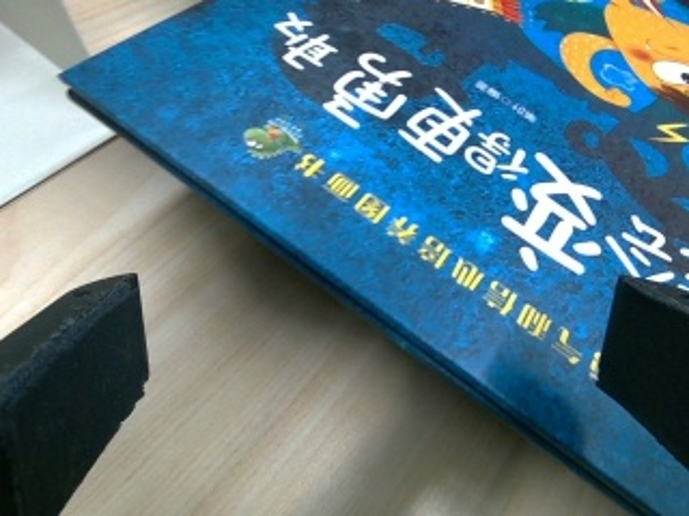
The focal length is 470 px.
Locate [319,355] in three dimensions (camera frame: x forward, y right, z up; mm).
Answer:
(146, -8, -31)

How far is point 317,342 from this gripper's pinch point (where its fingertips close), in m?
0.042

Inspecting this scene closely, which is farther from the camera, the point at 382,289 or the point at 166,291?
the point at 166,291

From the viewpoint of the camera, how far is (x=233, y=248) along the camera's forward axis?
158mm

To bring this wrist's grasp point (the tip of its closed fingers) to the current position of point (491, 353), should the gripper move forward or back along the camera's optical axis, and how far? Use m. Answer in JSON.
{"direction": "back", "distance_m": 0.022}

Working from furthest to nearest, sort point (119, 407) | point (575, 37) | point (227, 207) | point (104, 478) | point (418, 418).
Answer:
point (575, 37) > point (418, 418) > point (104, 478) > point (227, 207) > point (119, 407)

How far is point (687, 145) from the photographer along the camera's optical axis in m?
0.163

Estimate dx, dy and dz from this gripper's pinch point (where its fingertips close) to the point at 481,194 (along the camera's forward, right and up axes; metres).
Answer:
(0.003, 0.027, 0.023)

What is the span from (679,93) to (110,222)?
0.700ft

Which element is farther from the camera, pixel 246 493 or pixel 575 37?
pixel 575 37

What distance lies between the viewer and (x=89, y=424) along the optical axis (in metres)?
0.067

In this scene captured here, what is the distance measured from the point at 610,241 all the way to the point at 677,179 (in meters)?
0.050

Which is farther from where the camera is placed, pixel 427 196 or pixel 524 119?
pixel 524 119

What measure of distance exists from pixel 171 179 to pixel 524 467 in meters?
0.151

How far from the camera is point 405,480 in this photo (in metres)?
0.134

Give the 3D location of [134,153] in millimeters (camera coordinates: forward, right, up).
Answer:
(169, -77, 38)

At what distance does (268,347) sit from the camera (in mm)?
144

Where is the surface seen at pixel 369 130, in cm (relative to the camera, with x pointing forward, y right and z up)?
(12.2, 0.6, 3.3)

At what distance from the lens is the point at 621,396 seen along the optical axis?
0.274ft

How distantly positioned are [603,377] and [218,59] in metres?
0.118

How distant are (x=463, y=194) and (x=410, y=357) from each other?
61mm

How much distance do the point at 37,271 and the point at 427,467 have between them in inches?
5.18

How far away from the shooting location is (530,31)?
0.180 meters

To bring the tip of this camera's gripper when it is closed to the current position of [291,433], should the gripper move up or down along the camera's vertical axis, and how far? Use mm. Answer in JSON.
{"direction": "down", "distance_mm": 43}

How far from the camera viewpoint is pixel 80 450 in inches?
2.56

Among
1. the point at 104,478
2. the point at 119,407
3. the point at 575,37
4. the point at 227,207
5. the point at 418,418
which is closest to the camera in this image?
the point at 119,407

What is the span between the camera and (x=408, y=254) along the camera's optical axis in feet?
0.328
